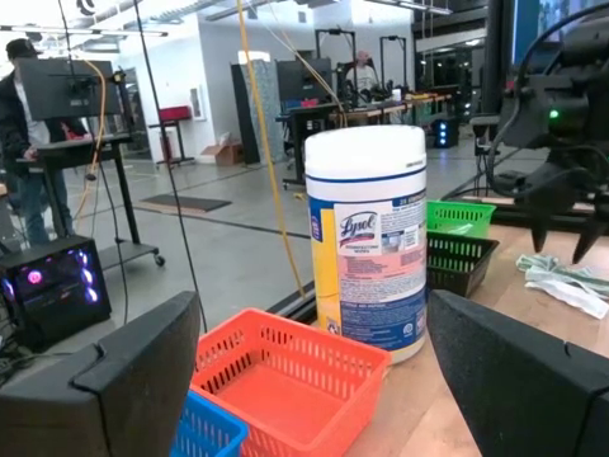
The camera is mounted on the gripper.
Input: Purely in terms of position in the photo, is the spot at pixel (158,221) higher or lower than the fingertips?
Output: higher
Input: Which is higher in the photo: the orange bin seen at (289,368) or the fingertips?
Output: the fingertips
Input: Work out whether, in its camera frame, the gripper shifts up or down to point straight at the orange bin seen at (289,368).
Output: down
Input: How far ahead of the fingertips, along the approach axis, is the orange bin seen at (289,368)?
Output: 8.5 in
